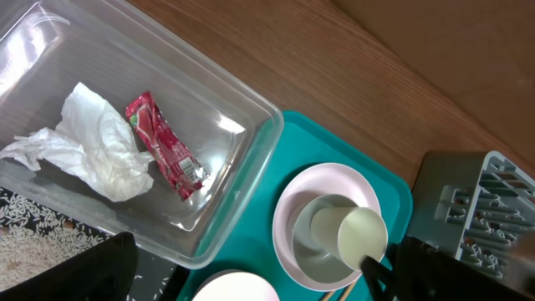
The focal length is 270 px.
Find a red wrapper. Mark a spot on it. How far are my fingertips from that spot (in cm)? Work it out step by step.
Where the fingertips would meet: pixel (265, 247), depth ≈ 9.5 cm
Red wrapper: pixel (163, 145), depth ≈ 33.0 cm
Ahead = object depth - fingertip depth = 33.0 - 9.5 = 23.5 cm
Right of the fingertips ≈ -12.7 cm
Down from the fingertips ≈ -4.1 cm
Straight-line distance = √(ahead² + right² + down²) = √(23.5² + (-12.7)² + (-4.1)²) = 27.0 cm
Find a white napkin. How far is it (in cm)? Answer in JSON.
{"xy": [93, 150], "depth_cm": 28.7}
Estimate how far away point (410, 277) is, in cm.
8.6
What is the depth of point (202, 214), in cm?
35.7
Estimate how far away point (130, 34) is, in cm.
32.4
